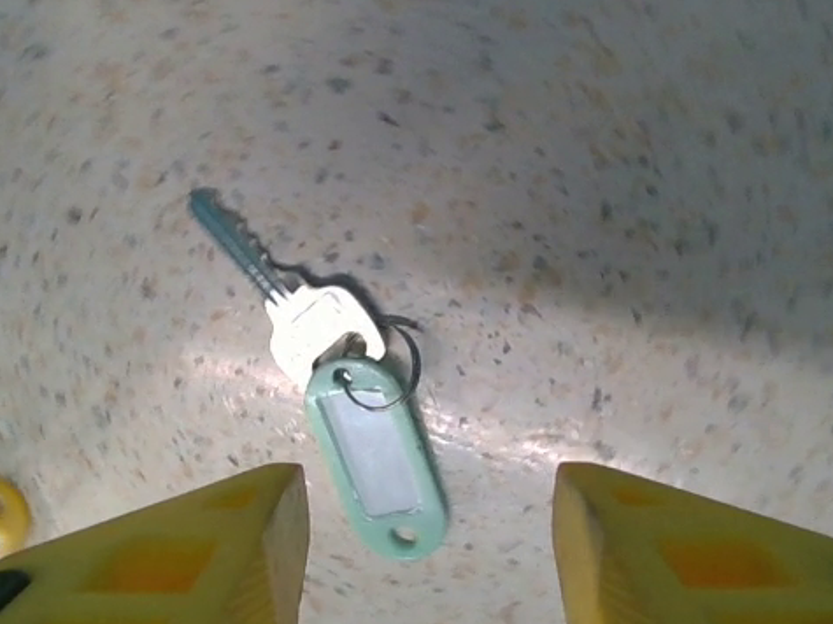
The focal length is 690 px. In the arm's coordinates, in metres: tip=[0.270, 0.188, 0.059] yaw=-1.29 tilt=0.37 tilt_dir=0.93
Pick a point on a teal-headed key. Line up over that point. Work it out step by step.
Teal-headed key: pixel (376, 451)
Going straight down, the gripper lands at: (483, 375)
Gap right in the picture ≈ -0.023 m
Gap up in the picture ≈ -0.017 m
Picture right, in the arm's axes = (cos(yaw), sin(yaw)) = (cos(-1.29), sin(-1.29)) = (0.277, -0.961)
Picture up, in the arm's axes = (-sin(yaw), cos(yaw)) = (0.961, 0.277)
Move = gap right × picture right + gap up × picture up = -0.023 × (0.277, -0.961) + (-0.017) × (0.961, 0.277) = (-0.023, 0.017) m
New position = tip + move = (0.270, 0.188) + (-0.023, 0.017) = (0.247, 0.205) m
Length of the move = √((-0.023)² + 0.017²) = 0.029 m
Lined up before moving (within 0.02 m)? 0.029 ≥ 0.02, so no
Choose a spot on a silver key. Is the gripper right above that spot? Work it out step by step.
Silver key: pixel (314, 319)
Going straight down, the gripper lands at: (483, 375)
Gap right in the picture ≈ -0.036 m
Gap up in the picture ≈ 0.010 m
Picture right, in the arm's axes = (cos(yaw), sin(yaw)) = (cos(-1.29), sin(-1.29)) = (0.277, -0.961)
Picture up, in the arm's axes = (-sin(yaw), cos(yaw)) = (0.961, 0.277)
Move = gap right × picture right + gap up × picture up = -0.036 × (0.277, -0.961) + 0.010 × (0.961, 0.277) = (0.000, 0.037) m
New position = tip + move = (0.270, 0.188) + (0.000, 0.037) = (0.270, 0.225) m
Length of the move = √(0.000² + 0.037²) = 0.037 m
Lined up (within 0.02 m)? 0.037 ≥ 0.02, so no
